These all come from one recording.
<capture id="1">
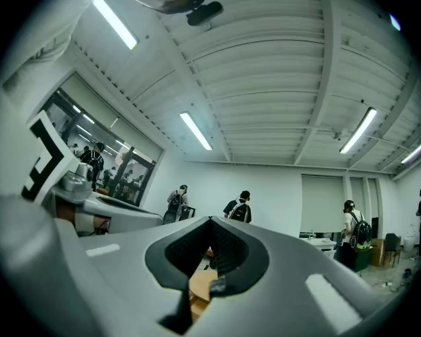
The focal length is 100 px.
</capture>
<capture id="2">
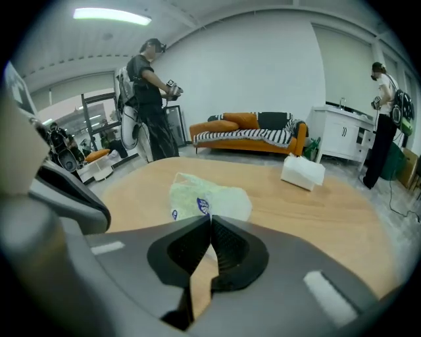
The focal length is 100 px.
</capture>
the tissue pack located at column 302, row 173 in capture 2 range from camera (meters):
0.2
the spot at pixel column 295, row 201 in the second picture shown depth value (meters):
0.2
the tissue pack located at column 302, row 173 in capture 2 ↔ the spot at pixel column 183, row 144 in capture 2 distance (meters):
2.8
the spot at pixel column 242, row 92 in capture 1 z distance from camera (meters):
1.4
